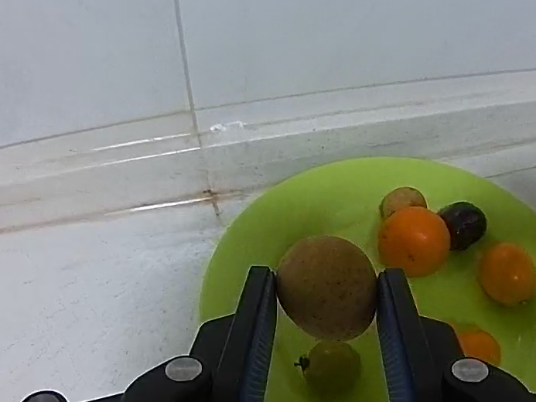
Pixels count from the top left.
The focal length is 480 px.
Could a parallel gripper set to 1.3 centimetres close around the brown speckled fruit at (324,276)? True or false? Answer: False.
